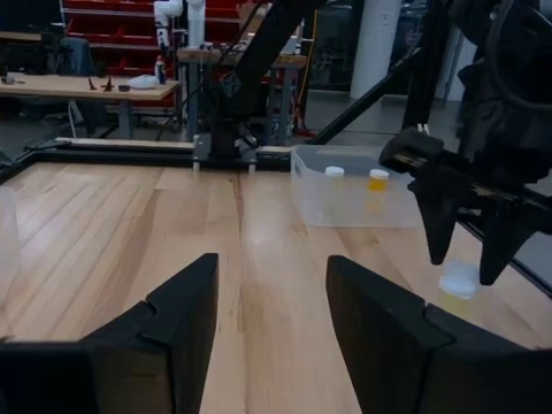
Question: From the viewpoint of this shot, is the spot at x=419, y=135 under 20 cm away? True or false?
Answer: false

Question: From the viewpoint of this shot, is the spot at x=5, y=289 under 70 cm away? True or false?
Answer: true

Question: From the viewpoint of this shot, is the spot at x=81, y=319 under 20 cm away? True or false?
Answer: false

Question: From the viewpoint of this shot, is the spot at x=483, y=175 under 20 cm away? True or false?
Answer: false

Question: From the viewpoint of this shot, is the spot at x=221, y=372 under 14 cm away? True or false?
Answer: false

